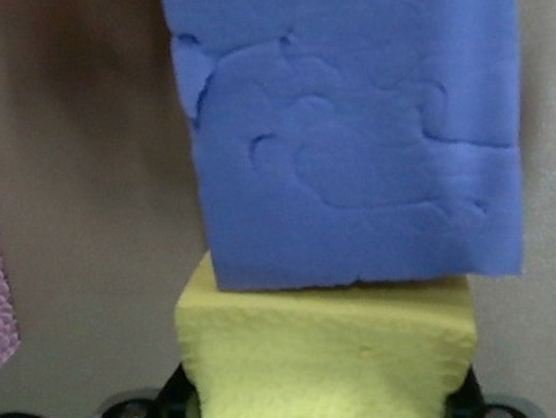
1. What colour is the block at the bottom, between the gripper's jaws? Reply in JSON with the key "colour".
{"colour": "yellow"}
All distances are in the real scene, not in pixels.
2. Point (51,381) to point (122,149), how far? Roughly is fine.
Best guess: 0.09 metres.
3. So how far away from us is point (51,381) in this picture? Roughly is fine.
0.23 metres, roughly.
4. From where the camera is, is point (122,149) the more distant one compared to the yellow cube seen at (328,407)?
Yes
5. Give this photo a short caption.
Foam-like blocks seen from a gripper camera
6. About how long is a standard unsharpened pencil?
A standard unsharpened pencil is about 19 cm long.
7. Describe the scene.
A blue block with creases and cracks on its surface sits against a yellow block at the bottom of the view, where dark gripper parts show on either side. The background is a plain greyish-brown surface. A bit of something textured and pinkish-purple peeks in at the left edge.
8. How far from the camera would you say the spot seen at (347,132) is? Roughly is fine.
Around 0.11 metres.
